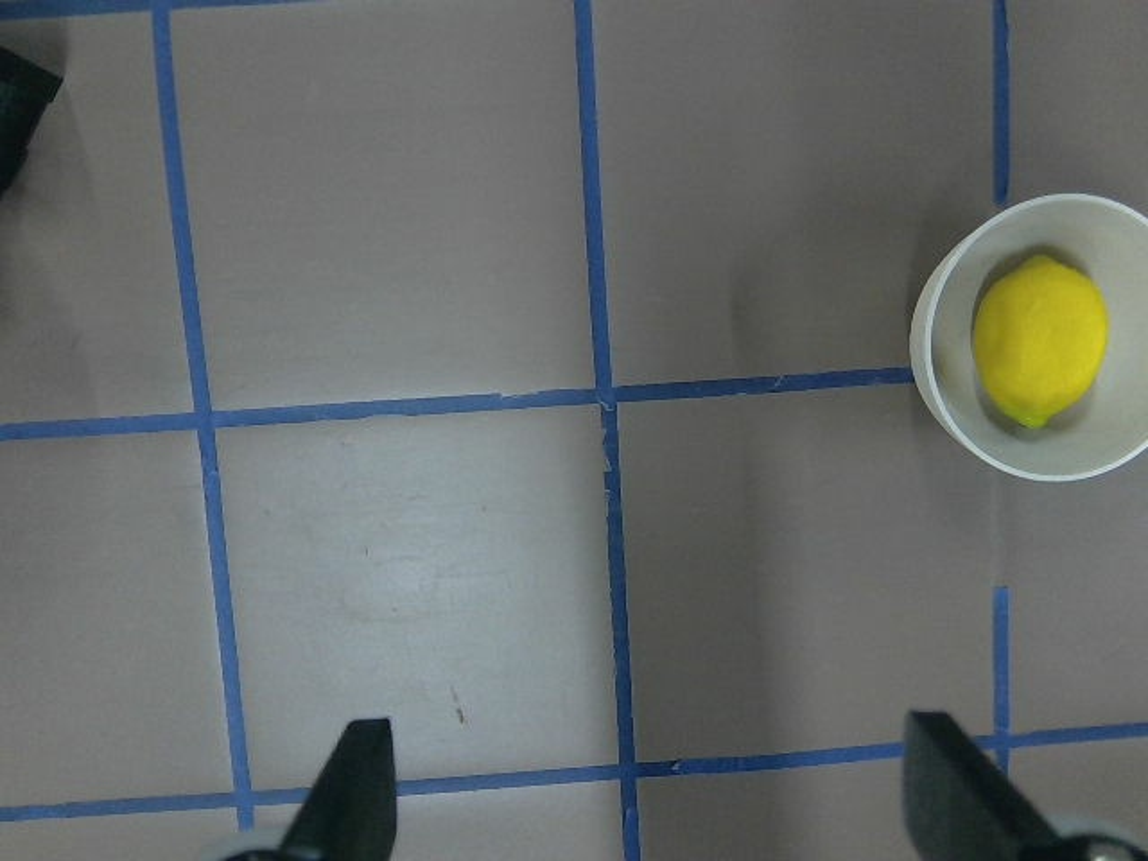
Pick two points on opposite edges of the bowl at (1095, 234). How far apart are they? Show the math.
Actual span ~ 14.5 cm
Edge pixels: (1028, 201), (1028, 478)
Span in pixels = 478 - 201 = 277 px
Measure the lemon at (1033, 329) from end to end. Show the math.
Actual span ~ 7.8 cm
Edge pixels: (998, 280), (1082, 396)
Span in pixels = sqrt((1082 - 998)**2 + (396 - 280)**2) = 143 px
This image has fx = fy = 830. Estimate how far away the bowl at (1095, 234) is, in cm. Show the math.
Depth = focal length * actual span / span in pixels = 830 * 14.5 / 277 = 43.4 cm
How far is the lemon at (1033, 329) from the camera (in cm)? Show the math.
Depth = focal length * actual span / span in pixels = 830 * 7.8 / 143 = 45.3 cm
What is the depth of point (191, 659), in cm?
50.8
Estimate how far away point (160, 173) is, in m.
0.477
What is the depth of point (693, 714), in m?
0.522
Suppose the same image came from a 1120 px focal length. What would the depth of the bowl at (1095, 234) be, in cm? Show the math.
Depth = focal length * actual span / span in pixels = 1120 * 14.5 / 277 = 58.6 cm
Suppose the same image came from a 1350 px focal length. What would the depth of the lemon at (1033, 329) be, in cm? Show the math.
Depth = focal length * actual span / span in pixels = 1350 * 7.8 / 143 = 73.6 cm
